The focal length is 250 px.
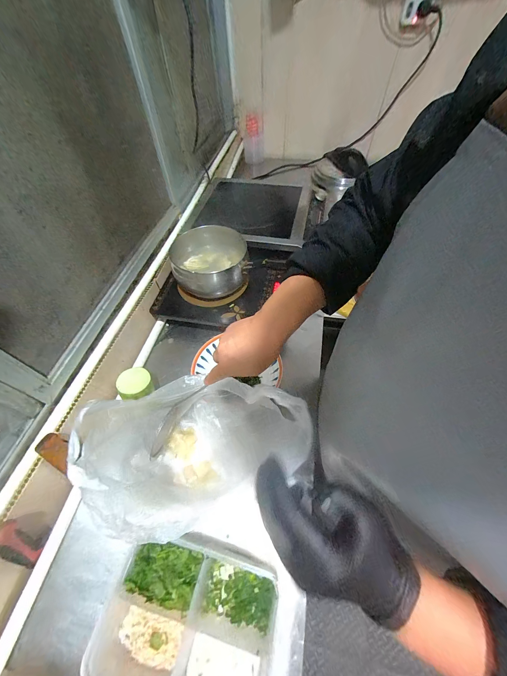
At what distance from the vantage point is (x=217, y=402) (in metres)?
0.440

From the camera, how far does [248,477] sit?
14.49 inches

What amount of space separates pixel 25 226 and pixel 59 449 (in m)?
0.354

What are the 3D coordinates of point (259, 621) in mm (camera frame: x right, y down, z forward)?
(8, 403, 357)

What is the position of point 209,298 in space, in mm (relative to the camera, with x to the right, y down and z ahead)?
(-112, -102, 639)

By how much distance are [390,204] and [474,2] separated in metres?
1.278

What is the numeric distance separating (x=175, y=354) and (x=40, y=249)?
33.3 centimetres

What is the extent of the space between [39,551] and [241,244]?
751mm

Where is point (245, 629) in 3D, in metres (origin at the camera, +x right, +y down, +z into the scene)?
(-0.010, 0.410, 0.353)

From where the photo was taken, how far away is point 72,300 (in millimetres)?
483

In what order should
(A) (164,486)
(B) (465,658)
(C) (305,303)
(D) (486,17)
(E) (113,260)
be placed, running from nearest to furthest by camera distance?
(B) (465,658) → (C) (305,303) → (A) (164,486) → (E) (113,260) → (D) (486,17)

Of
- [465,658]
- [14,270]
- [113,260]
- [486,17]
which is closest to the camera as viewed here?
[465,658]

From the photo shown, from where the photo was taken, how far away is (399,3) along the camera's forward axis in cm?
82.5

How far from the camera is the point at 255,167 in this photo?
4.690 ft

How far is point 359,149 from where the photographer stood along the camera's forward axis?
47.71 inches

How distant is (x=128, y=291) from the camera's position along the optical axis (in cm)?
63.0

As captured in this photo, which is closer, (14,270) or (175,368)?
(14,270)

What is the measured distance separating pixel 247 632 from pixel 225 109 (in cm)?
175.4

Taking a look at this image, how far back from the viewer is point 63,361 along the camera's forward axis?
0.468 m

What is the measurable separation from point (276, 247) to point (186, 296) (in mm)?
295

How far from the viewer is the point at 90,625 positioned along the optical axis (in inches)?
14.57

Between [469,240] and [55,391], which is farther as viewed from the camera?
[55,391]

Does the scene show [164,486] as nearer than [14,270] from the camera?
No
